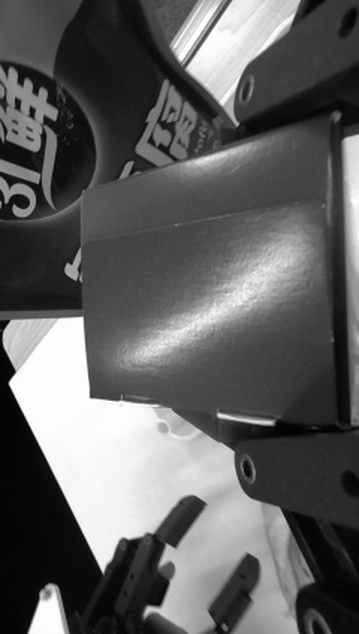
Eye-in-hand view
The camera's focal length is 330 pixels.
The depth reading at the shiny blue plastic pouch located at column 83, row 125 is 14.5 centimetres.
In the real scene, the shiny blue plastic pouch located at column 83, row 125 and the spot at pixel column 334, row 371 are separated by 14.8 centimetres, point to point.
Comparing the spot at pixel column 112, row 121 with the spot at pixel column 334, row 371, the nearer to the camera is the spot at pixel column 334, row 371.
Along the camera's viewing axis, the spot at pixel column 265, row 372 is 6.8 centimetres out.
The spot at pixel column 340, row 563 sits 6.3 centimetres from the camera.
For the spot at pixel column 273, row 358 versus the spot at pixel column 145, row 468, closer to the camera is the spot at pixel column 273, row 358.
